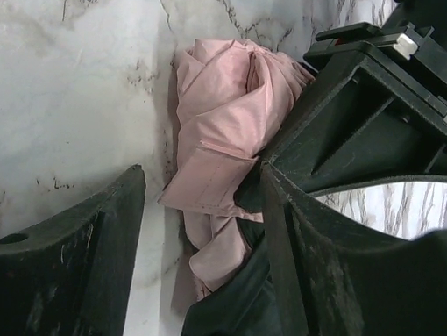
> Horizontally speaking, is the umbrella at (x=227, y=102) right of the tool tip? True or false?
True
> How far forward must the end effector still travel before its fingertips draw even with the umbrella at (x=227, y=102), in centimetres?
Close to 1.6 centimetres.
